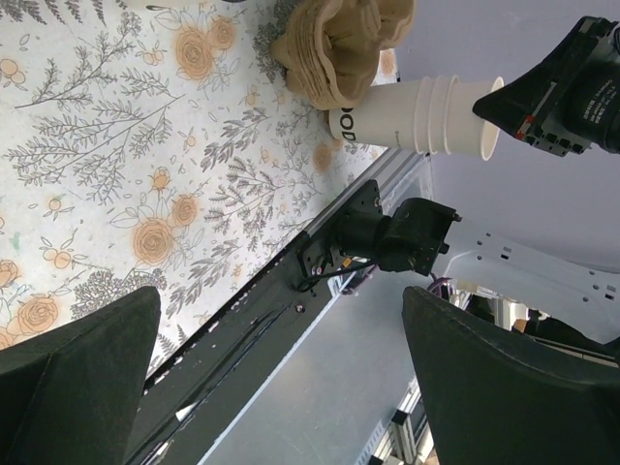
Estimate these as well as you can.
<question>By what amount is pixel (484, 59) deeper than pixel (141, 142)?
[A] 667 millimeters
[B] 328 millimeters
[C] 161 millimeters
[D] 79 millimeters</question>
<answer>B</answer>
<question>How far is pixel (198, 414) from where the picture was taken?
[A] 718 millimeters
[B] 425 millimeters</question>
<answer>B</answer>
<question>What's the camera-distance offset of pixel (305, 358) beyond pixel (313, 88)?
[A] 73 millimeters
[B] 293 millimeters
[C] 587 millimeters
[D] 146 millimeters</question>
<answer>D</answer>
